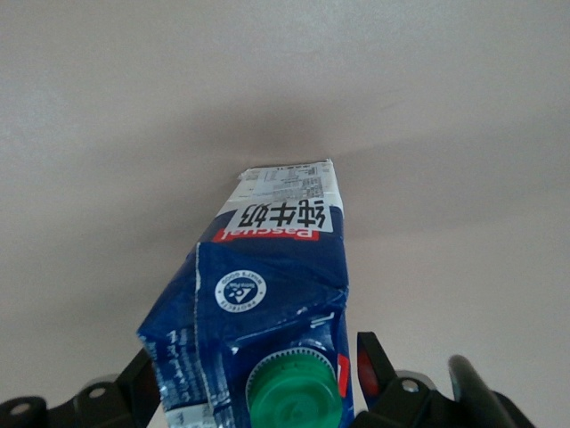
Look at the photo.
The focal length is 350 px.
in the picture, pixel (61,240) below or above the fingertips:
Above.
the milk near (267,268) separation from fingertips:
5.3 cm.
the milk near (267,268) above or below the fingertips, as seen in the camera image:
Above.
